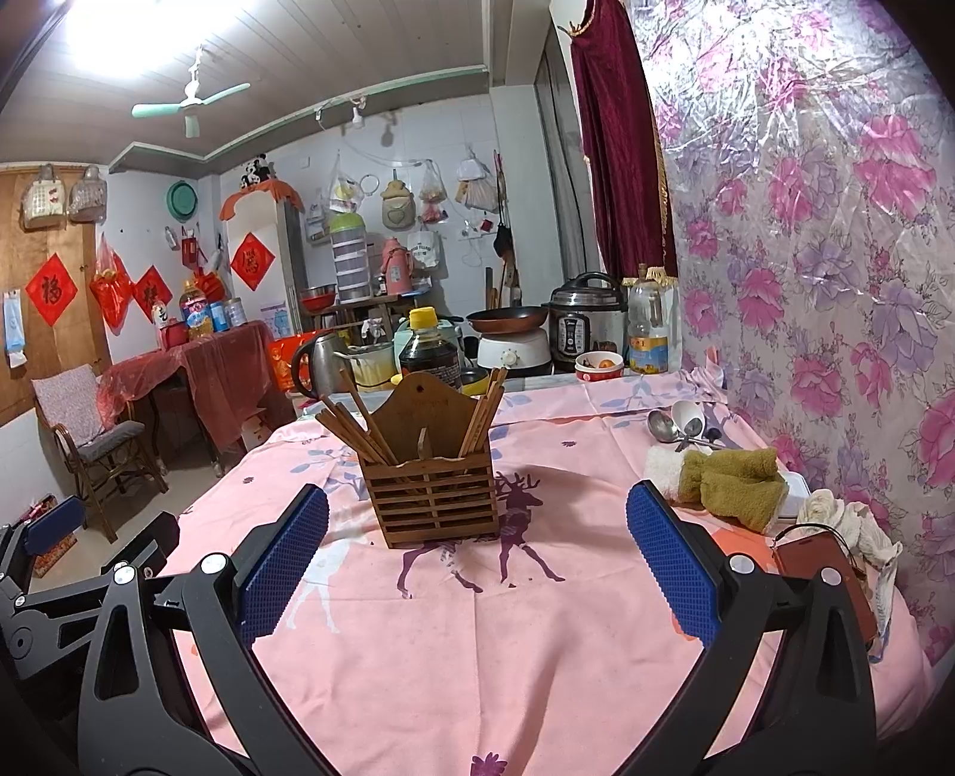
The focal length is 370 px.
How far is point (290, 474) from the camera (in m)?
0.60
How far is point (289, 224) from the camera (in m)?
2.31
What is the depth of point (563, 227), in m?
2.25
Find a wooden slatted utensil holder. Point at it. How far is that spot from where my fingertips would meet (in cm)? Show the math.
Where the fingertips would meet: pixel (481, 483), depth ≈ 12.9 cm
Wooden slatted utensil holder: pixel (439, 494), depth ≈ 39.5 cm
Forward = object depth - fingertip depth = 39.5 - 12.9 = 26.6 cm
Right of the fingertips ≈ -4.4 cm
Down from the fingertips ≈ 8.9 cm
Total distance = √(forward² + right² + down²) = √(26.6² + (-4.4)² + 8.9²) = 28.4 cm
